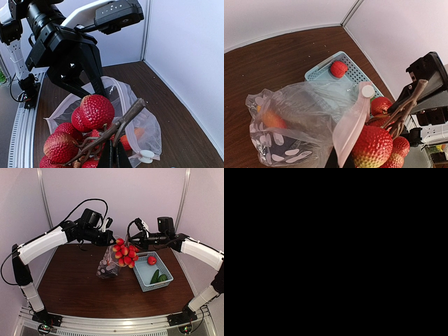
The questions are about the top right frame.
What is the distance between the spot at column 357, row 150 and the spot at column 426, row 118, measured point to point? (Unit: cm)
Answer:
13.2 centimetres.
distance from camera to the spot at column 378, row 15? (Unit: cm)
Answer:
54.1 centimetres.
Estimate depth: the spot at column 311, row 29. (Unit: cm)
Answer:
55.0 centimetres.
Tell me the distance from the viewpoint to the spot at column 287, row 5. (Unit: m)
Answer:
0.362 metres.
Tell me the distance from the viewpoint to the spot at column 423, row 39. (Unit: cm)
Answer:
43.5 centimetres.
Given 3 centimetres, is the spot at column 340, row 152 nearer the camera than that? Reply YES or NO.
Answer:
NO.
